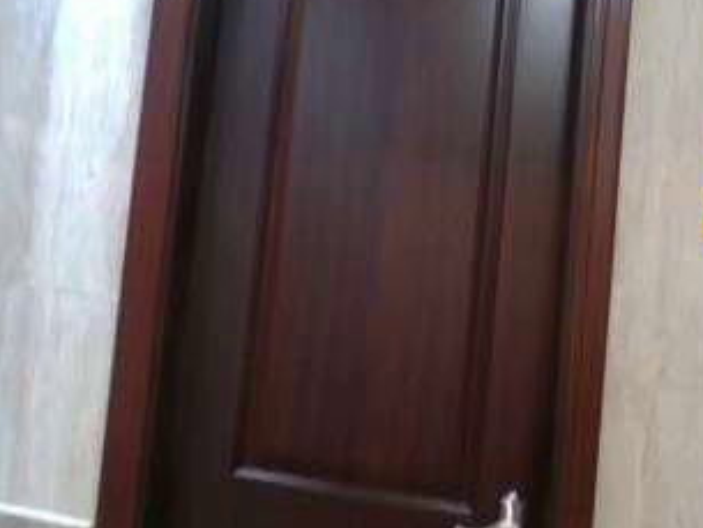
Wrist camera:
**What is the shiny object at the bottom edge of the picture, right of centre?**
It is a metal door handle, partly cut off by the edge of the picture.

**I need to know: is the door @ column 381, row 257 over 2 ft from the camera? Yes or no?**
yes

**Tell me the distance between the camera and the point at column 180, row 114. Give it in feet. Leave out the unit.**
4.4

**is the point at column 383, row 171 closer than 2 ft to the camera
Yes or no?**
no

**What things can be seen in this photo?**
A dark brown wooden door with its frame, a shiny metal handle, and pale walls on both sides are in view.

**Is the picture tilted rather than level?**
Yes, the picture is tilted.

